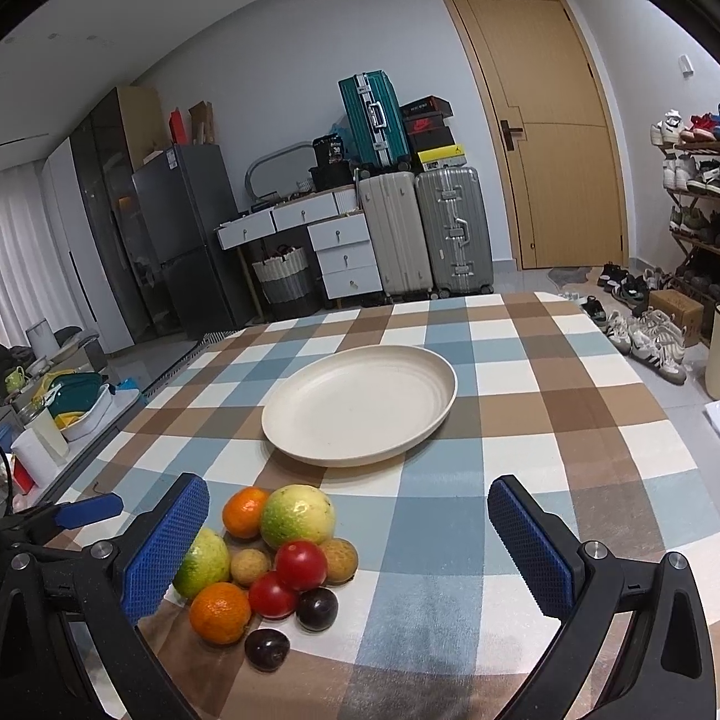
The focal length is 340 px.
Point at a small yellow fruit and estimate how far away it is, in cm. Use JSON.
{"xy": [339, 553], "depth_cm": 21.1}
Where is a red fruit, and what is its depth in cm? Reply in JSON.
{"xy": [299, 563], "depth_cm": 18.5}
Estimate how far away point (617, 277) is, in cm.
164.6
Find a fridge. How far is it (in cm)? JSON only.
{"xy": [183, 191], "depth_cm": 204.8}
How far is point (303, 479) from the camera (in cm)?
32.2
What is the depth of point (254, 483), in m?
0.330
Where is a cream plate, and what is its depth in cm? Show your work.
Pixel: (361, 406)
Endpoints: (263, 429), (457, 383)
Apparent span = sqrt((457 - 263)**2 + (429 - 383)**2) = 199 px
Physical span ~ 21.8 cm
Distance from the camera = focal length * physical span / apparent span = 340 * 21.8 / 199 = 37.2 cm
